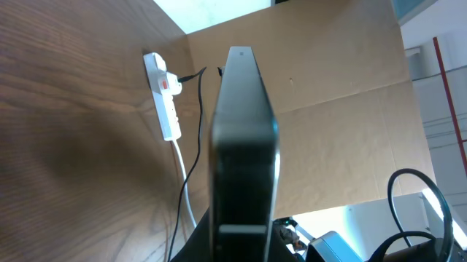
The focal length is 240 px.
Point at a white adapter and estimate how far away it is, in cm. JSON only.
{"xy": [164, 84], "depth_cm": 52.5}
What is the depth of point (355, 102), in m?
0.90
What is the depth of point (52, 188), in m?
0.25
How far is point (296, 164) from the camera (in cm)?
93.6
